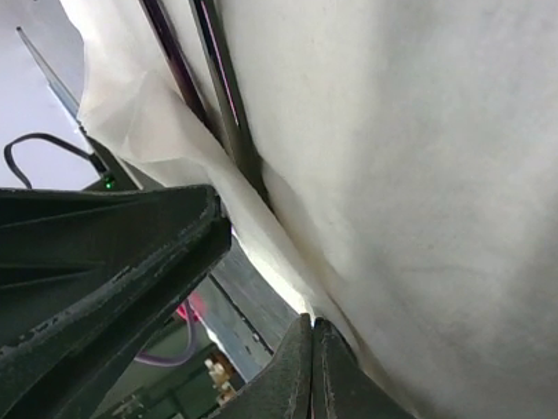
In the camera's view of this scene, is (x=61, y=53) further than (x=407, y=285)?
Yes

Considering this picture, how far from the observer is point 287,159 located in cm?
10.7

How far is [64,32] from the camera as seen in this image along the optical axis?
0.31 meters

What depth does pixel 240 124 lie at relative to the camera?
0.377 feet

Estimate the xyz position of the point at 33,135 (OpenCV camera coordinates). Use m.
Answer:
(-0.334, -0.099, 0.774)

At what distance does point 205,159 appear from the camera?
130 mm

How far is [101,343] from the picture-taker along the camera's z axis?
5.79 inches

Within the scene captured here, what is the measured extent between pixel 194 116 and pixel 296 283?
1.85 inches

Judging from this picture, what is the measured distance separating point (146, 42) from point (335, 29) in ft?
0.27

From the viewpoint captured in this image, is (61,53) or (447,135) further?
(61,53)

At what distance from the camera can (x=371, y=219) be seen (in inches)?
3.46

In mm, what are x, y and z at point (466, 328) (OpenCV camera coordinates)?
(29, 19, 81)

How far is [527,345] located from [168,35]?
0.09 m

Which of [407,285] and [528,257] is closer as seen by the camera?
[528,257]

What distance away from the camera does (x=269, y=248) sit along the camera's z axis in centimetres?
13.2

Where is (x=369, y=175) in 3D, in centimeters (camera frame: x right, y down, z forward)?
(1.4, -0.5, 8.1)

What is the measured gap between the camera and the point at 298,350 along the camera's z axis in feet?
0.37

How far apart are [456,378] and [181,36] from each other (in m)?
0.09

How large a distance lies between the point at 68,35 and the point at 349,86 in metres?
0.27

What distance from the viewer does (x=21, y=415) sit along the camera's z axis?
5.47 inches

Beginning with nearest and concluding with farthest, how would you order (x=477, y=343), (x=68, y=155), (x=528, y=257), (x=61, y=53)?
(x=528, y=257) < (x=477, y=343) < (x=61, y=53) < (x=68, y=155)

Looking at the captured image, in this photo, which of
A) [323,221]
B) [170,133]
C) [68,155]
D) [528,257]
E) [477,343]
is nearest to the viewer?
[528,257]

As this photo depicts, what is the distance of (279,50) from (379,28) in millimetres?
27
